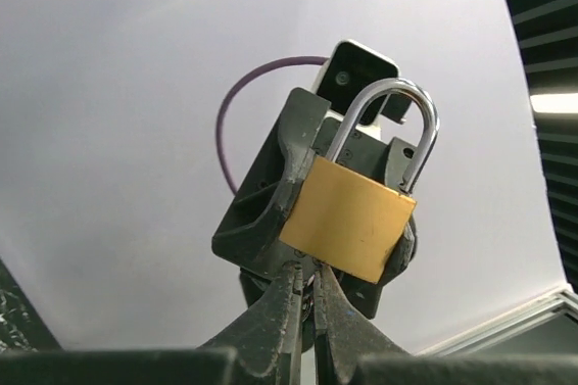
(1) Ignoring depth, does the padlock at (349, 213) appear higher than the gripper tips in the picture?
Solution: Yes
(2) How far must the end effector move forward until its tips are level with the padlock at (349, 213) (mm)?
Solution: 8 mm
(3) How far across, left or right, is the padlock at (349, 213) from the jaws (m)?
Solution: Right 0.014 m
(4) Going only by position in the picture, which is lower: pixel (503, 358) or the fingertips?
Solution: Pixel (503, 358)
